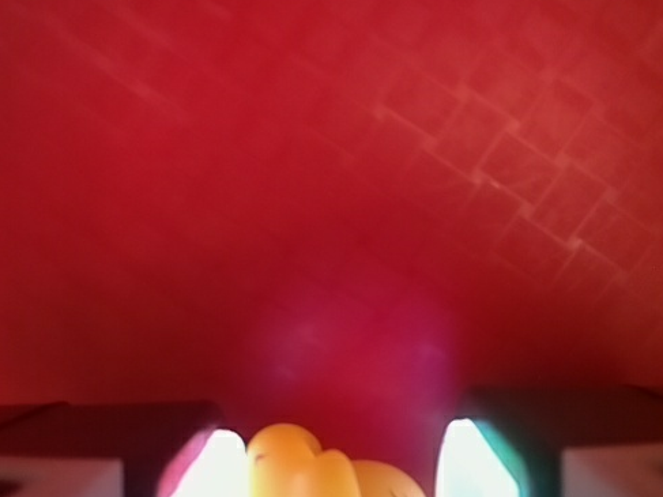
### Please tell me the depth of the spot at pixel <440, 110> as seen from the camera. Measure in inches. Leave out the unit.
2.8

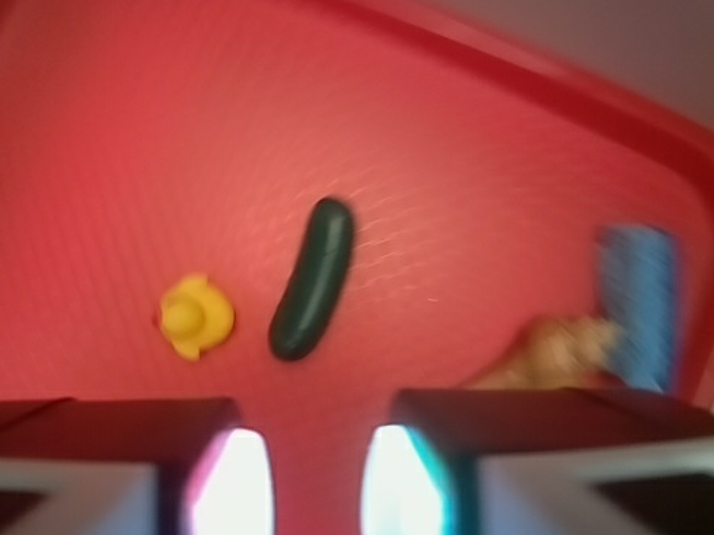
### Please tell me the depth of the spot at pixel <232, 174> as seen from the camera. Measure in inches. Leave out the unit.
8.9

